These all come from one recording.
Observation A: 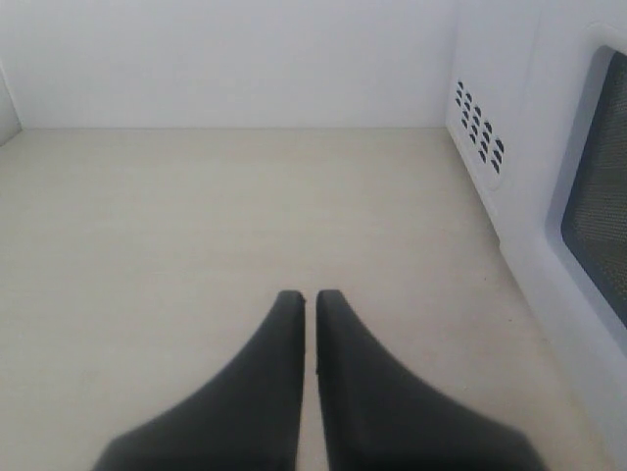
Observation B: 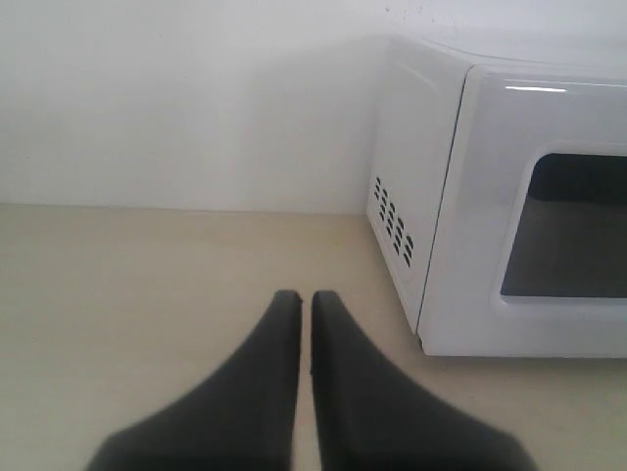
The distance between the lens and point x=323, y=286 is 20.4 in.
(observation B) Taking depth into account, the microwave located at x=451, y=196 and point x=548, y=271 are 4.4 in apart.
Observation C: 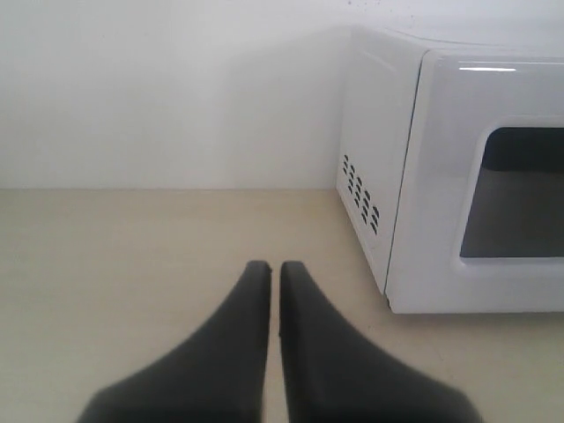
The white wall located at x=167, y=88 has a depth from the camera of 24.2 in.
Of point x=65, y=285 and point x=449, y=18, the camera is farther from point x=449, y=18.
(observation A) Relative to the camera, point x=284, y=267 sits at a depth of 16.2 in.
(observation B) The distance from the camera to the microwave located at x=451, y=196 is 13.6 in.
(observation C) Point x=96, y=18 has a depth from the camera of 22.6 in.
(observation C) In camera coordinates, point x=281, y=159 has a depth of 26.2 in.
